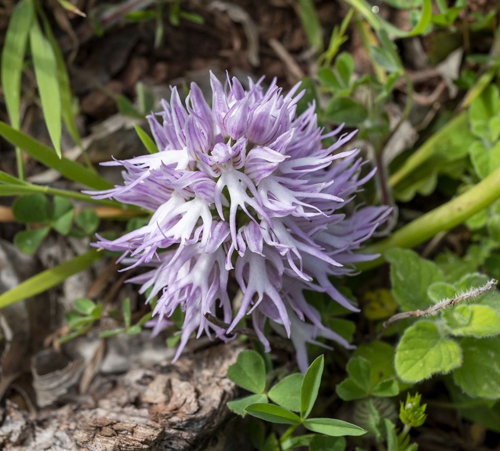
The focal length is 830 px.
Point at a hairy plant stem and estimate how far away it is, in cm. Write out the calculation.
Location: (440, 305)
Edges: (377, 336), (497, 283)
Size in pixels = √((497 − 377)² + (336 − 283)²) = 131 px
Physical size ≈ 2.3 cm
Distance = focal length × physical size / size in pixels = 830 × 2.3 / 131 = 14.6 cm
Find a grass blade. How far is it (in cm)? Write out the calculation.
Location: (47, 83)
Edges: (35, 20), (59, 158)
Size in pixels = √((59 − 35)² + (158 − 20)²) = 140 px
Physical size ≈ 3.1 cm
Distance = focal length × physical size / size in pixels = 830 × 3.1 / 140 = 18.4 cm
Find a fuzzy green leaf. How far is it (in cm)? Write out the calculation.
Location: (425, 353)
Edges: (394, 360), (458, 346)
Size in pixels = √((458 − 394)² + (360 − 346)²) = 66 px
Physical size ≈ 1.2 cm
Distance = focal length × physical size / size in pixels = 830 × 1.2 / 66 = 15.1 cm
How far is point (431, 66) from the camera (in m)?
0.215
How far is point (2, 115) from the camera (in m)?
0.206
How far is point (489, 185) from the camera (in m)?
0.170
